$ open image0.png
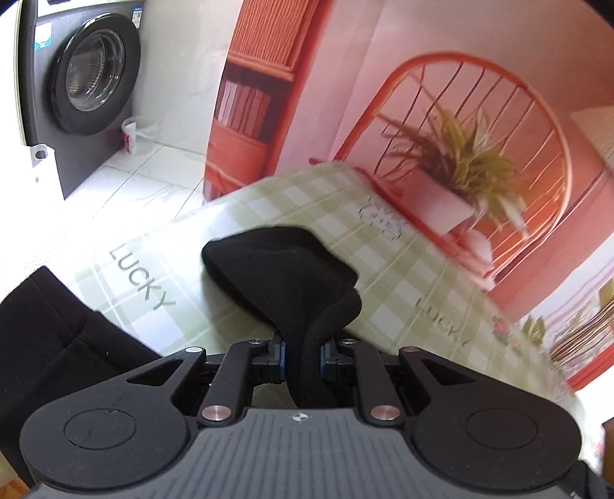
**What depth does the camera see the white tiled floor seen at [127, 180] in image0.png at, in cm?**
~98.3 cm

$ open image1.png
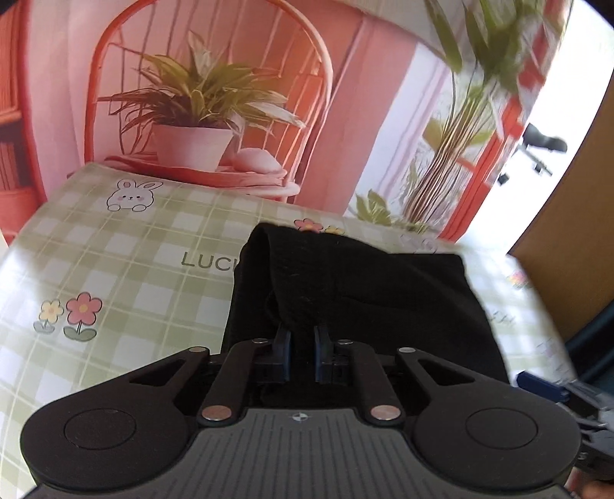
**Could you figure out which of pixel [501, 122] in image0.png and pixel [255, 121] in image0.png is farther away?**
pixel [255, 121] in image0.png

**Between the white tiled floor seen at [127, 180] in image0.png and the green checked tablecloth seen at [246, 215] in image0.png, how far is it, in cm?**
~97.5 cm

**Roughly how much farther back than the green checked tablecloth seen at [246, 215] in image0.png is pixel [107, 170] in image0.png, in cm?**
~67.3 cm

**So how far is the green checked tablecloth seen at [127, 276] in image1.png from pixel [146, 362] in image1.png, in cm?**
~9.6 cm

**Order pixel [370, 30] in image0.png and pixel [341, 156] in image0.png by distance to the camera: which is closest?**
pixel [370, 30] in image0.png

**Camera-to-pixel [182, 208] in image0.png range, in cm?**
~97.0 cm

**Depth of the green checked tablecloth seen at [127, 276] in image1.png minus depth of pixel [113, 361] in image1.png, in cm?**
~5.9 cm

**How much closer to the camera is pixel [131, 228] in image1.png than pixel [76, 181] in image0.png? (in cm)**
56.4 cm

